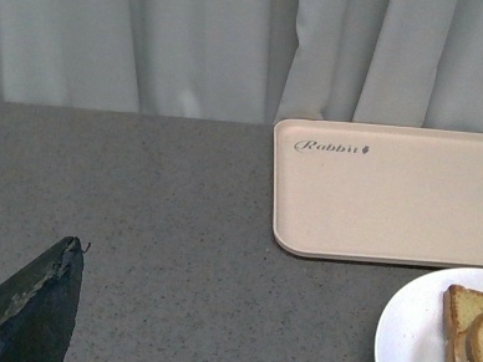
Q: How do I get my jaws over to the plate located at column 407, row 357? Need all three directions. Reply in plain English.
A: Head 120 millimeters to the right, 246 millimeters down and 175 millimeters forward.
